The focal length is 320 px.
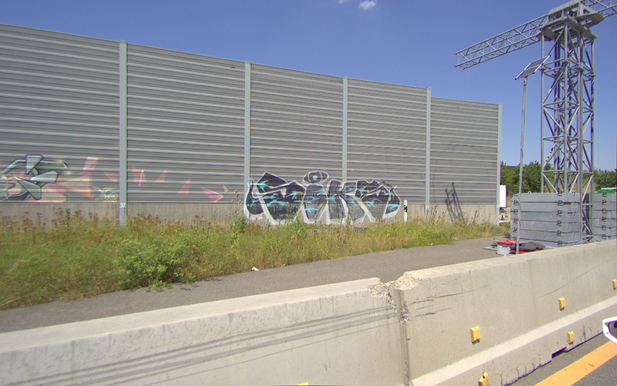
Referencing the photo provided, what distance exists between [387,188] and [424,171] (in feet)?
6.45

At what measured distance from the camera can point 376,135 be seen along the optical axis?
13.5m

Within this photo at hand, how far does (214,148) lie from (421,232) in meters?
7.71

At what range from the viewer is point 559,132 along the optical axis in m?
8.53

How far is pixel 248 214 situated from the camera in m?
11.8

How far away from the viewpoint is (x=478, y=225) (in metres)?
13.5

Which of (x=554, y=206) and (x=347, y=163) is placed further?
(x=347, y=163)

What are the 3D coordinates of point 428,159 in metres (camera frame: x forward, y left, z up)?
(14.21, -5.29, 1.53)

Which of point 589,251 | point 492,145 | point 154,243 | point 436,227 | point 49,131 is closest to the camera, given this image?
point 589,251

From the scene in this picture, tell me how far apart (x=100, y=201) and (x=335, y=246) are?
762 centimetres

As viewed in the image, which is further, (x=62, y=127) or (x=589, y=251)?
(x=62, y=127)

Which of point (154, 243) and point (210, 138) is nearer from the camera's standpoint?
point (154, 243)

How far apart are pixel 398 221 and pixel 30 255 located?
11.1 meters

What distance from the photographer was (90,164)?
32.6 ft

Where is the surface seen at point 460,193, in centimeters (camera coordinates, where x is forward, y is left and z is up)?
(1475, -695, 9)

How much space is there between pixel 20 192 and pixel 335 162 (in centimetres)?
1034

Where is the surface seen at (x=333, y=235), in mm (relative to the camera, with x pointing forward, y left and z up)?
(8961, -633, -1089)

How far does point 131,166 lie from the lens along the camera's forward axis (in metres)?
10.3

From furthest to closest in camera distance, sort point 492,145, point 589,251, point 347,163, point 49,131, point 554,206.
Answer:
point 492,145 > point 347,163 > point 49,131 > point 554,206 > point 589,251

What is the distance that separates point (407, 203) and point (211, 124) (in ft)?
28.8

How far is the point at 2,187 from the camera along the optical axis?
9201mm

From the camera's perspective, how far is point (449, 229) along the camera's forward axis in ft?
40.4

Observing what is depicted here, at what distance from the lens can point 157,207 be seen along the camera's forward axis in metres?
10.6
